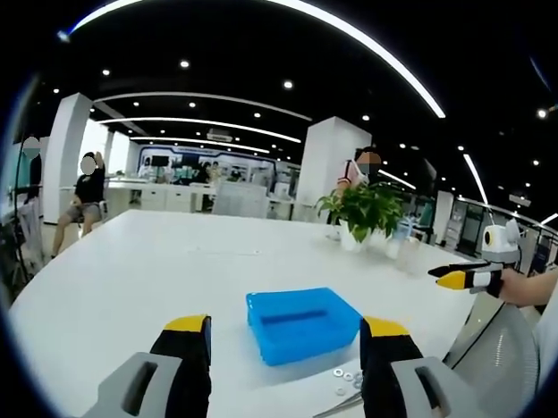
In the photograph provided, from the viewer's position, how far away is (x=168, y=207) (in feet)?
7.554

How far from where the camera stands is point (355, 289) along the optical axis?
44.3cm

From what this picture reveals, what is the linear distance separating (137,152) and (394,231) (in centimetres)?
643.5

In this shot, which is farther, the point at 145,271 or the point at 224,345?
the point at 145,271

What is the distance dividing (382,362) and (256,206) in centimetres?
183.1

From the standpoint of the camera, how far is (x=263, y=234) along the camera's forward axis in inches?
33.62

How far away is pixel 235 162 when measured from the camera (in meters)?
4.867

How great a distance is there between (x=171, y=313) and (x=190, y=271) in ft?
0.526

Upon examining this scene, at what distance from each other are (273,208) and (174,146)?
3.530 metres

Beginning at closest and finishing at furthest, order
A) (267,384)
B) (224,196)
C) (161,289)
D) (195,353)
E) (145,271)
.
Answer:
(195,353) → (267,384) → (161,289) → (145,271) → (224,196)

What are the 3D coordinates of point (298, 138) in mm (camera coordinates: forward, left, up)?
(4656, -481, 1834)

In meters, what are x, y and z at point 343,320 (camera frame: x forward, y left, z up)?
(0.276, -0.114, -0.194)

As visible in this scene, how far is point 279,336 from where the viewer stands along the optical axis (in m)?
0.251

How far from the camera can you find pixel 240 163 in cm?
488.2

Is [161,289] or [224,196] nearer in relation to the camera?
[161,289]

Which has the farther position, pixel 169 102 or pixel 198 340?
pixel 169 102

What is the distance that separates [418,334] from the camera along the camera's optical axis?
0.798 ft

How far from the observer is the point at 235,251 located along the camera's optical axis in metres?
0.596

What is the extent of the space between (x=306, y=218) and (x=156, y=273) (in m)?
3.033

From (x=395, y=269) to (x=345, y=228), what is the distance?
0.981ft

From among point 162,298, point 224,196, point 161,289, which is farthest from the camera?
point 224,196

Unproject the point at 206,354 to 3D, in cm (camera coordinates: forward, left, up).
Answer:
(6.8, 3.8, -7.1)

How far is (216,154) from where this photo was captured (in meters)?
4.809
